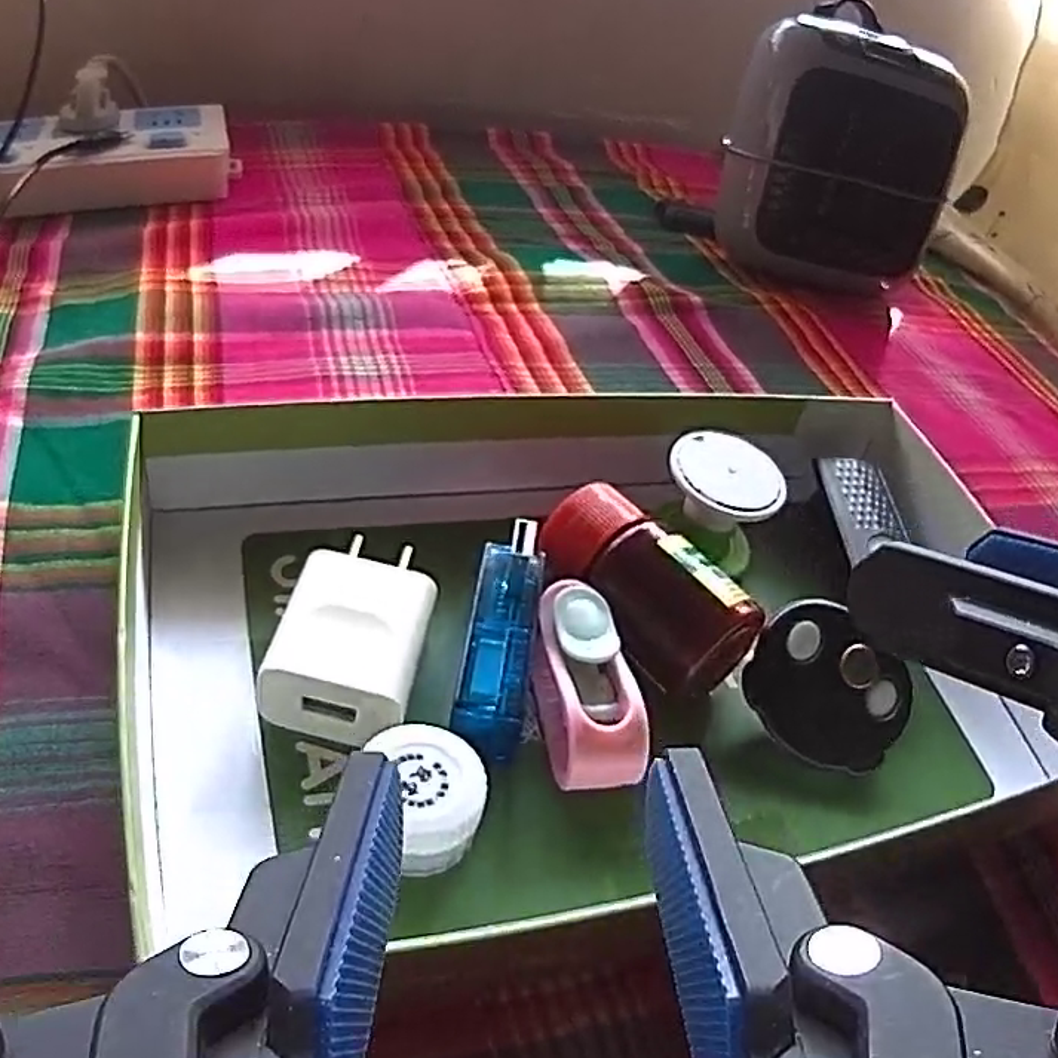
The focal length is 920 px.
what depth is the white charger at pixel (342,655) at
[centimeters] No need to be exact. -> 19cm
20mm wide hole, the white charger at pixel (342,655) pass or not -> no
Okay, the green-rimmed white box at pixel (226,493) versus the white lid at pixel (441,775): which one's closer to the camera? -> the white lid
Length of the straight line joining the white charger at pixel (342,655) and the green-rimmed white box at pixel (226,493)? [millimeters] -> 75mm
